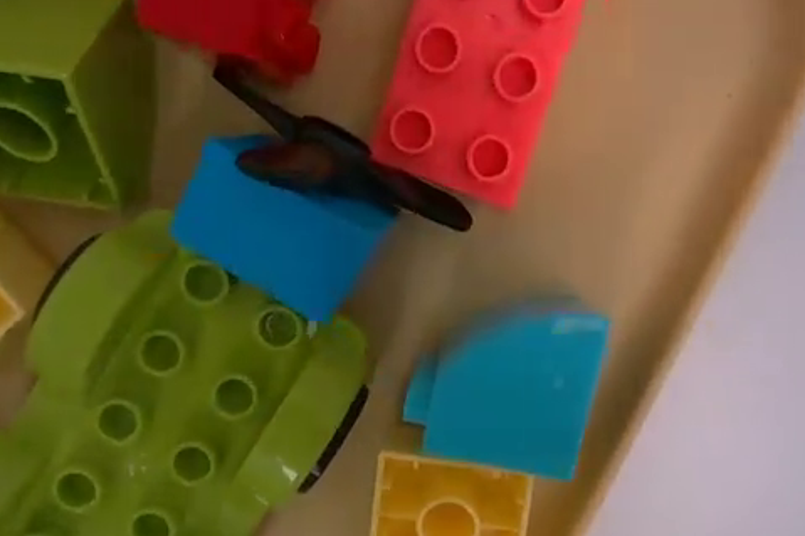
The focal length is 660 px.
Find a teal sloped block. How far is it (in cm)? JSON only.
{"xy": [515, 392], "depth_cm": 12.2}
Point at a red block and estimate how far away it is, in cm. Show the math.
Pixel: (488, 63)
Edge pixels: (406, 26), (556, 79)
Size in pixels = sqrt((556 - 406)^2 + (79 - 26)^2) = 159 px
Real size ≈ 3.2 cm
Depth = focal length * real size / size in pixels = 660 * 3.2 / 159 = 13.3 cm
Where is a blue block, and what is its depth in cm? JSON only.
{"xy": [281, 231], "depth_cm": 11.5}
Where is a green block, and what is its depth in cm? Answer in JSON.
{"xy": [34, 86], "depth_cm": 11.8}
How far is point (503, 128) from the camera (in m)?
0.134
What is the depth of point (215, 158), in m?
0.113
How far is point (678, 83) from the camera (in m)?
0.141
